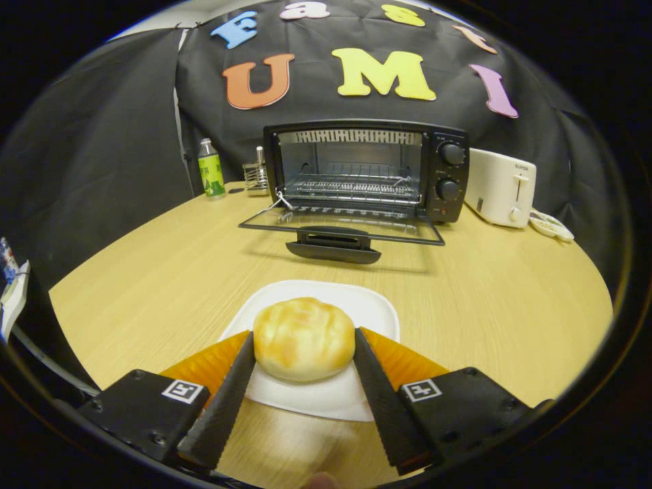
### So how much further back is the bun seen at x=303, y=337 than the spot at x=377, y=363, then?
approximately 0.9 inches

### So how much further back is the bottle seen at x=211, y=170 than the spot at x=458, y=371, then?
approximately 16.1 inches

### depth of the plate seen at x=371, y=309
approximately 7.3 inches

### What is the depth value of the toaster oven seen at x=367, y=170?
approximately 20.0 inches

